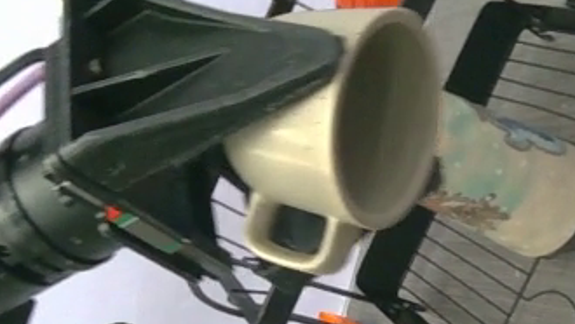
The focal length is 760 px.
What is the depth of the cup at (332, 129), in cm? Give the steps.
Physical size ≈ 7.9 cm
Endpoints: (332, 11), (332, 272)
Apparent size = 272 − 11 = 261 px
Distance from the camera = focal length × physical size / apparent size = 760 × 7.9 / 261 = 23.0 cm
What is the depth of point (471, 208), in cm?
52.2
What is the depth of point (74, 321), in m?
0.761
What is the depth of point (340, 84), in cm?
20.5
